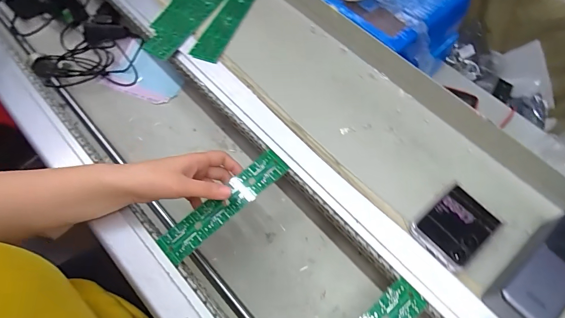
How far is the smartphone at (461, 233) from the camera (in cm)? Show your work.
Edges: (476, 201), (431, 253)
True size parallel to the image plane ≈ 8.2 cm
Size in pixels = sqrt((476 - 431)^2 + (253 - 201)^2) = 69 px
Focal length ≈ 330 px
Distance = focal length * true size / size in pixels = 330 * 8.2 / 69 = 39.2 cm
